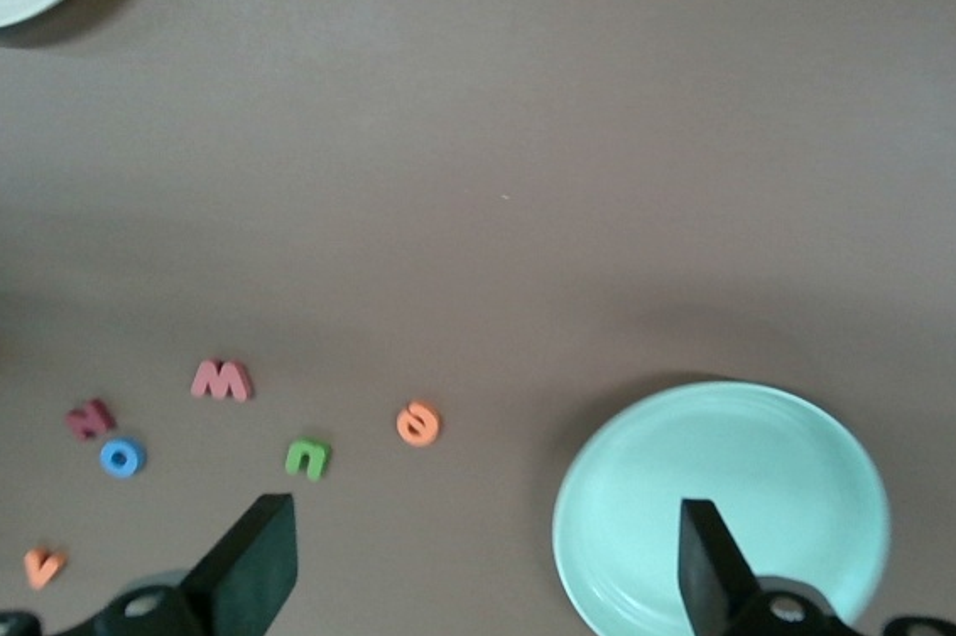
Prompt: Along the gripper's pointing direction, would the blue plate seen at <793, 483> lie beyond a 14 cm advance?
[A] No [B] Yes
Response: [B] Yes

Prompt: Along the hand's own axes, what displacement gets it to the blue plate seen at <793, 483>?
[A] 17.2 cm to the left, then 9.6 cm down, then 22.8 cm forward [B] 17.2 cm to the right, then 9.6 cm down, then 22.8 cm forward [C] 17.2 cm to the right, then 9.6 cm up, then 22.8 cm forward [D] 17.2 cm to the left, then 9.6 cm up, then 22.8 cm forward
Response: [B] 17.2 cm to the right, then 9.6 cm down, then 22.8 cm forward

